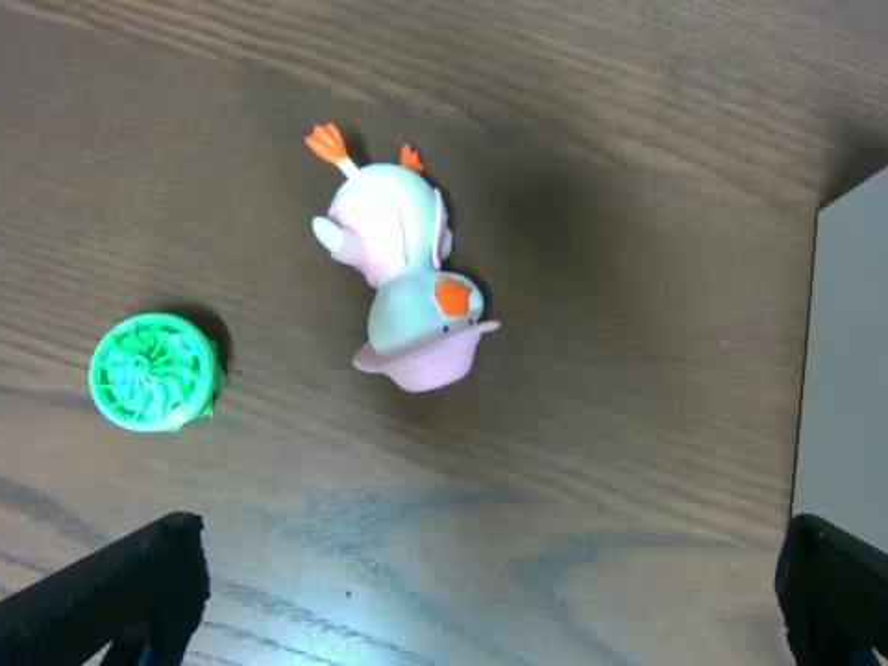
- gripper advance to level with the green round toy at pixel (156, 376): 151 mm.
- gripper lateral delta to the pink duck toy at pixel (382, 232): Left by 43 mm.
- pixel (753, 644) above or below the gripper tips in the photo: Below.
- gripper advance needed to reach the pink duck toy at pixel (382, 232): 182 mm.
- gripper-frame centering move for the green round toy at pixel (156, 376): Left by 140 mm and down by 57 mm.
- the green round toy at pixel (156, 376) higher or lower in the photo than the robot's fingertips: Higher.
